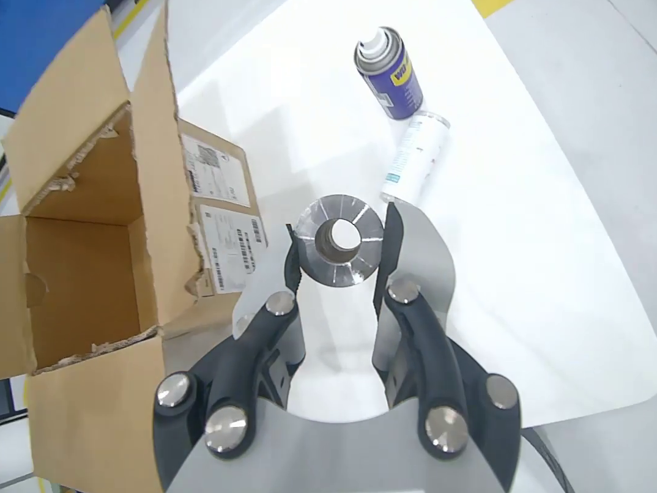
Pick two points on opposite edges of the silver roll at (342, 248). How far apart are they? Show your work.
Physical size: about 3.7 cm
Endpoints: (331, 195), (350, 285)
Apparent size = sqrt((350 - 331)^2 + (285 - 195)^2) = 92 px
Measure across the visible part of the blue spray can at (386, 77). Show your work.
Physical size: about 4.4 cm
Endpoints: (369, 89), (411, 62)
Apparent size = sqrt((411 - 369)^2 + (89 - 62)^2) = 50 px
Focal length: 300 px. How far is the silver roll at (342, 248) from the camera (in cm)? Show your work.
Depth = focal length * physical size / apparent size = 300 * 3.7 / 92 = 12.1 cm
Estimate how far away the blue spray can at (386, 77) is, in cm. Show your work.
Depth = focal length * physical size / apparent size = 300 * 4.4 / 50 = 26.4 cm
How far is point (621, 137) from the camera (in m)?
0.71
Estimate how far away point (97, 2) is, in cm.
186.8
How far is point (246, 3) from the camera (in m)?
1.41
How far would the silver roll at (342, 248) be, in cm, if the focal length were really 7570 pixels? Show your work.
Depth = focal length * physical size / apparent size = 7570 * 3.7 / 92 = 304.4 cm
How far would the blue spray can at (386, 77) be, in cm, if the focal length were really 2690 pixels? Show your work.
Depth = focal length * physical size / apparent size = 2690 * 4.4 / 50 = 236.7 cm
